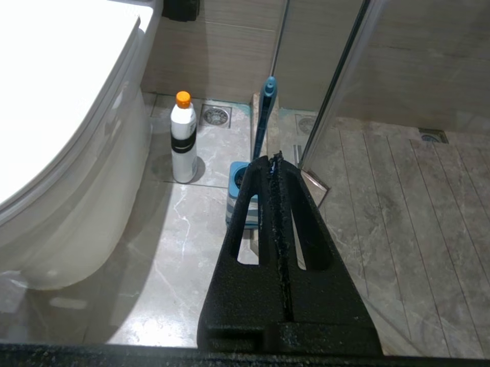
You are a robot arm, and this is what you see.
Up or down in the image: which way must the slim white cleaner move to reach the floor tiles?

down

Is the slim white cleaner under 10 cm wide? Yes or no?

yes

